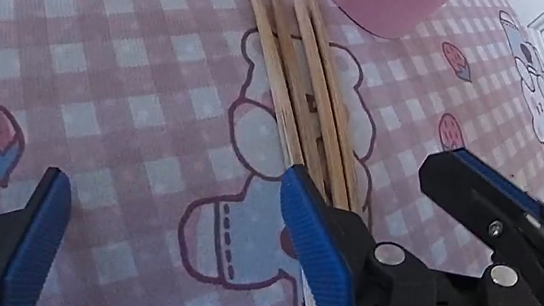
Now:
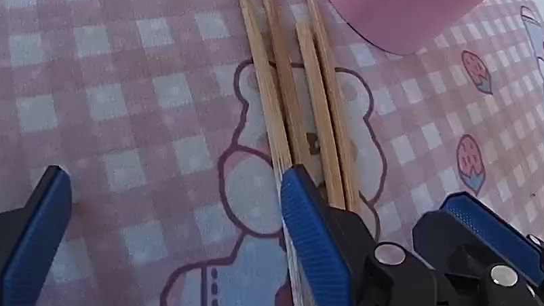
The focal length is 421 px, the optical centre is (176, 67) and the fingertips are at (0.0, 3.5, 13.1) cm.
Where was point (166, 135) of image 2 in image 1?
[183, 84]
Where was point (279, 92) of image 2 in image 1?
[281, 58]
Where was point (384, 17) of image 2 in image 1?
[371, 2]
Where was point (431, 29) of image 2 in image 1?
[414, 16]
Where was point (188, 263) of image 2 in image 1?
[203, 198]
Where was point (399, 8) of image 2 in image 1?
out of view
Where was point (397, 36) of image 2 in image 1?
[383, 20]
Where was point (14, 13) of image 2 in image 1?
out of view
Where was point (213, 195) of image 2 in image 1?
[224, 138]
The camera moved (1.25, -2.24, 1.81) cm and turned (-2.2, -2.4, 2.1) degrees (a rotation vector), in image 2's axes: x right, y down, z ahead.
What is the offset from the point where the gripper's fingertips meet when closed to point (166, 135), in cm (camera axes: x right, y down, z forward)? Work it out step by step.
In image 1: (183, 84)
Lens distortion: small
Without the rotation = (183, 84) rotated by (2.2, 2.4, -2.1) degrees = (201, 67)
Shift in y = 67 - 135 = -68 px
Pixels from centre = 67 - 67 = 0 px
Depth = (focal length * move down - pixels from centre * move ahead) / shift = (421 * (-2.24) - 0 * 1.81) / (-68) = (-943.04 - 0) / (-68) = -943.04 / (-68) = 13.9 cm
Right of the camera = (x - centre x) * depth / focal length = (166 - 176) * 13.9 / 421 = -0.3 cm
Down from the camera = (y - centre y) * depth / focal length = (135 - 67) * 13.9 / 421 = 2.2 cm
From the fingertips = (right, down, depth) - fingertips = (-0.3, 2.2, 13.9) - (0.0, 3.5, 13.1) = (-0.3, -1.3, 0.8) cm
If I closed now, would that point be between the fingertips? maybe
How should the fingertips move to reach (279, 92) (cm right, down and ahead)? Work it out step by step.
In image 1: (281, 58)
Lens distortion: small
Without the rotation = (281, 58) rotated by (2.2, 2.4, -2.1) degrees = (299, 37)
Shift in y = 37 - 92 = -55 px
Pixels from centre = 37 - 67 = -30 px
Depth = (focal length * move down - pixels from centre * move ahead) / shift = (421 * (-2.24) - (-30) * 1.81) / (-55) = (-943.04 - (-54.3)) / (-55) = -888.74 / (-55) = 16.2 cm
Right of the camera = (x - centre x) * depth / focal length = (279 - 176) * 16.2 / 421 = 4.0 cm
Down from the camera = (y - centre y) * depth / focal length = (92 - 67) * 16.2 / 421 = 1.0 cm
From the fingertips = (right, down, depth) - fingertips = (4.0, 1.0, 16.2) - (0.0, 3.5, 13.1) = (4.0, -2.5, 3.1) cm
If I closed now, would that point be between the fingertips? no
